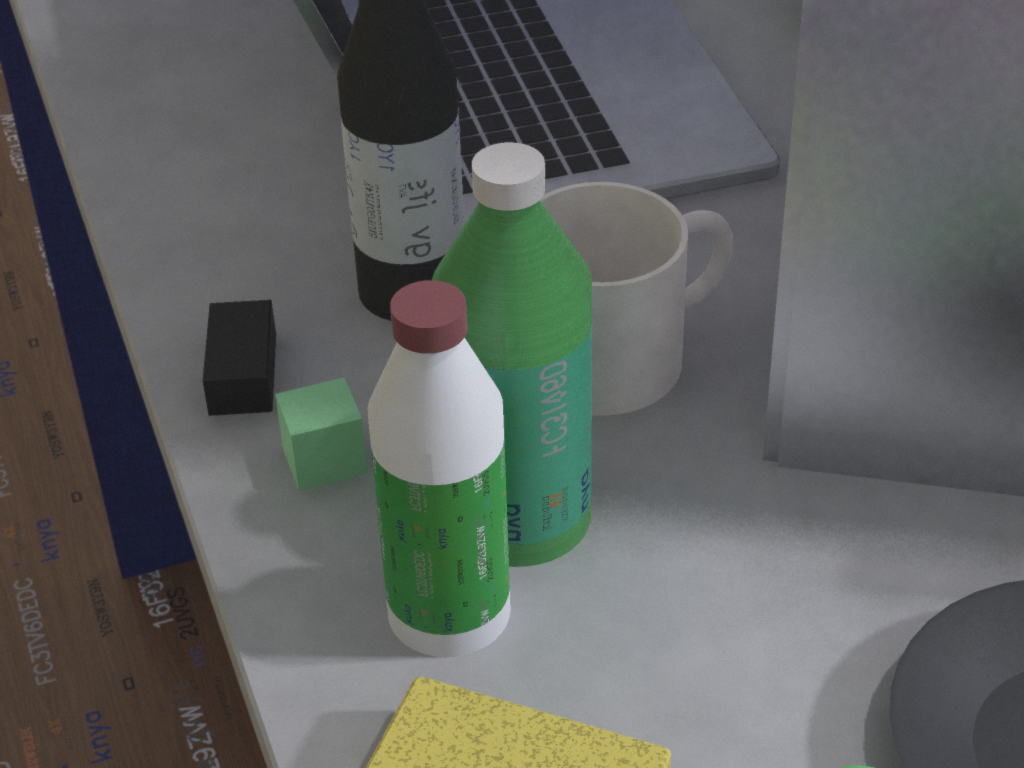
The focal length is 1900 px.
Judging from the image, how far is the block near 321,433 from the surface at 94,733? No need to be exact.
~97 centimetres
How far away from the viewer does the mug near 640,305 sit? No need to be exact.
~92 centimetres
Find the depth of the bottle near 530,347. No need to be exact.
~80 centimetres
